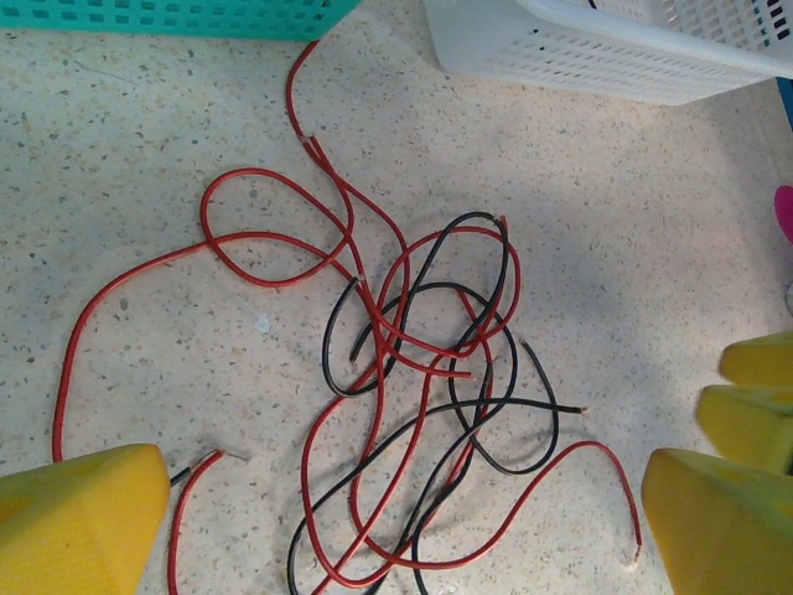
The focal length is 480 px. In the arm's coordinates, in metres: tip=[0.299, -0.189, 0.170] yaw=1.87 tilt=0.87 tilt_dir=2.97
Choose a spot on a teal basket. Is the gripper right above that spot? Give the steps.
Teal basket: pixel (260, 19)
Spot straight below the gripper: (246, 448)
Offset right in the picture ≈ -0.018 m, ignoring height (the point only appears right of the landing spot because of the viewpoint)
Offset up in the picture ≈ 0.216 m
Picture right, in the arm's axes = (cos(yaw), sin(yaw)) = (cos(1.87), sin(1.87)) = (-0.295, 0.956)
Picture up, in the arm's axes = (-sin(yaw), cos(yaw)) = (-0.956, -0.295)
Move = offset right × picture right + offset up × picture up = -0.018 × (-0.295, 0.956) + 0.216 × (-0.956, -0.295) = (-0.201, -0.081) m
New position = tip + move = (0.299, -0.189) + (-0.201, -0.081) = (0.098, -0.270) m
Length of the move = √((-0.201)² + (-0.081)²) = 0.217 m
Lined up (within 0.02 m)? 0.217 ≥ 0.02, so no
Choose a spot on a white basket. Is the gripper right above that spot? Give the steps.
White basket: pixel (673, 52)
Spot straight below the gripper: (246, 448)
Offset right in the picture ≈ 0.214 m
Offset up in the picture ≈ 0.232 m
Picture right, in the arm's axes = (cos(yaw), sin(yaw)) = (cos(1.87), sin(1.87)) = (-0.295, 0.956)
Picture up, in the arm's axes = (-sin(yaw), cos(yaw)) = (-0.956, -0.295)
Move = offset right × picture right + offset up × picture up = 0.214 × (-0.295, 0.956) + 0.232 × (-0.956, -0.295) = (-0.285, 0.136) m
New position = tip + move = (0.299, -0.189) + (-0.285, 0.136) = (0.014, -0.053) m
Length of the move = √((-0.285)² + 0.136²) = 0.316 m
Lined up (within 0.02 m)? 0.316 ≥ 0.02, so no
